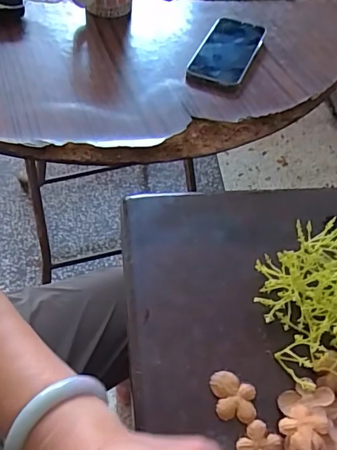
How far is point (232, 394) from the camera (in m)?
0.325
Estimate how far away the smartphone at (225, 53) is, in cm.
66.7
